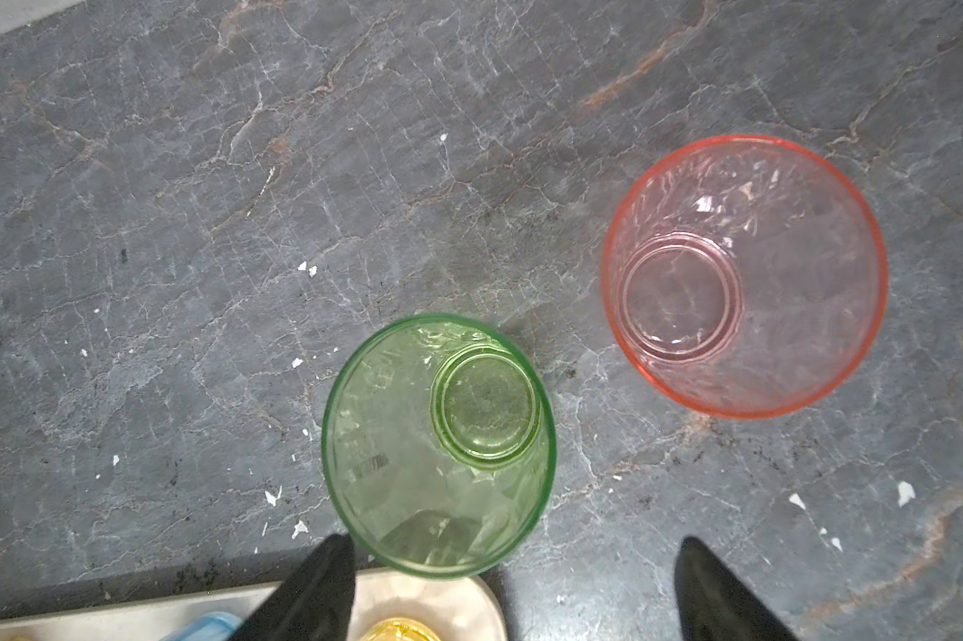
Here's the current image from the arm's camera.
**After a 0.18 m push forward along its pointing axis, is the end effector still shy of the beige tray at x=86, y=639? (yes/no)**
no

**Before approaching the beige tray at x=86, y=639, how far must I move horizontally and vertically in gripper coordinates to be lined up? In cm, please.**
26.7 left, 19.7 down

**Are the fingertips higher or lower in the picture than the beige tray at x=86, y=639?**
higher

